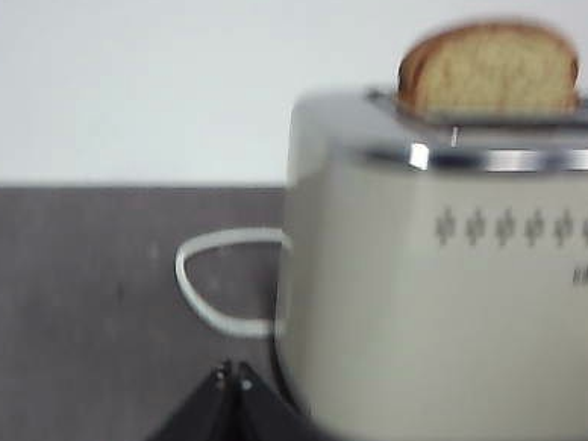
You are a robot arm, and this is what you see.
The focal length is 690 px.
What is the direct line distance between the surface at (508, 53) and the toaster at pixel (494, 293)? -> 5.3 inches.
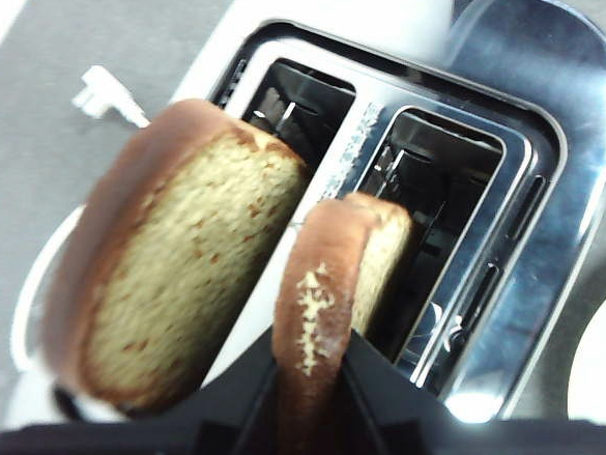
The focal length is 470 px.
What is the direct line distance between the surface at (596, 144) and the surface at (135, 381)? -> 6.3 inches.
